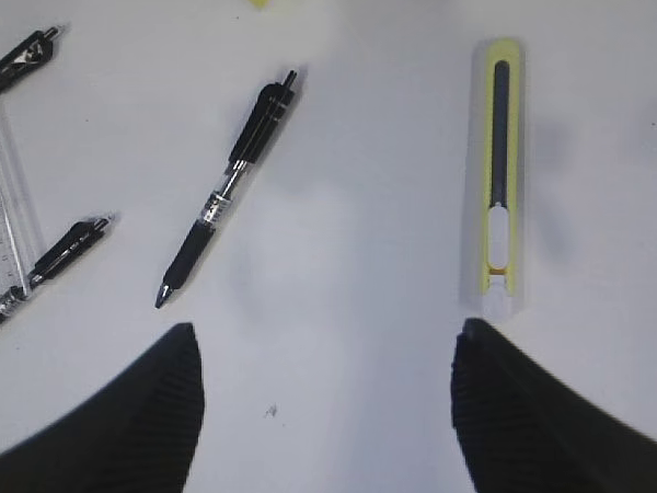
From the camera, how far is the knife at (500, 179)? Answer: Roughly 24.2 centimetres.
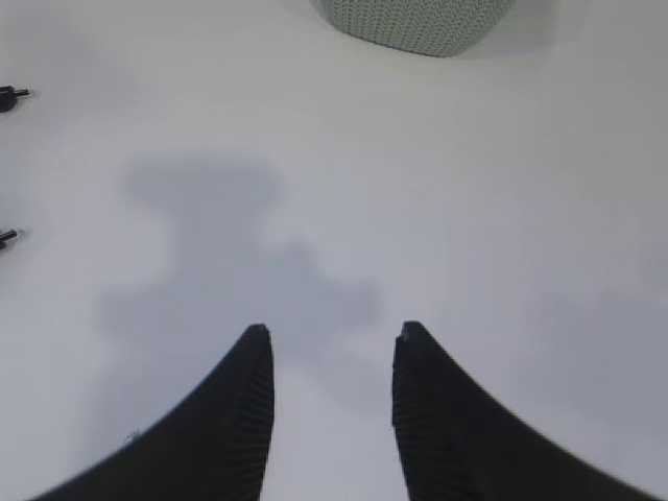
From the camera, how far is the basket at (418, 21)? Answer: Roughly 34.8 centimetres.
